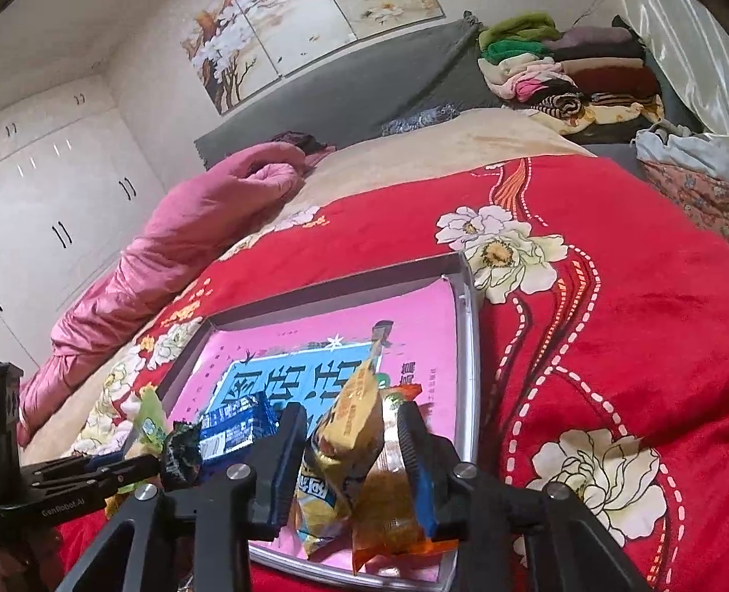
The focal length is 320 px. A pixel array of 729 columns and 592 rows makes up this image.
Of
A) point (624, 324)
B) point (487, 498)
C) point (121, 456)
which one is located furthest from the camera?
point (121, 456)

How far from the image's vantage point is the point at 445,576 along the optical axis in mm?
85

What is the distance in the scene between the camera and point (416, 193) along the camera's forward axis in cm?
50.0

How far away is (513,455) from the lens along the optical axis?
4.92 inches

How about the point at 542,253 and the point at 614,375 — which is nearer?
the point at 614,375

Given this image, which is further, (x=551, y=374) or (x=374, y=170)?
(x=374, y=170)

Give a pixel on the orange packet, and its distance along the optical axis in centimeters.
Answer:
(389, 526), 10.4 centimeters

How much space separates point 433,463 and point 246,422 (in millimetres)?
152

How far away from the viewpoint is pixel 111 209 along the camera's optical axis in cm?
198.4

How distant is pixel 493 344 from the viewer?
0.614ft

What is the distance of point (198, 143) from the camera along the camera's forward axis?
2124 mm

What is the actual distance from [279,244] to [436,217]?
283 mm

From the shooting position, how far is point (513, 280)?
0.750ft

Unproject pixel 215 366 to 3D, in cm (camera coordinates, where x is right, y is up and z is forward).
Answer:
(-16.1, -7.4, 31.1)

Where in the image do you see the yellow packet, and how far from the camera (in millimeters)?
(351,433), 97 millimeters

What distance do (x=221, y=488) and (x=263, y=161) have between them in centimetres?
133.7

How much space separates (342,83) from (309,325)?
6.440 feet

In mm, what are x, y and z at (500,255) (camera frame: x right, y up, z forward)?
(118, 37, 258)

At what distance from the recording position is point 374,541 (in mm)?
102
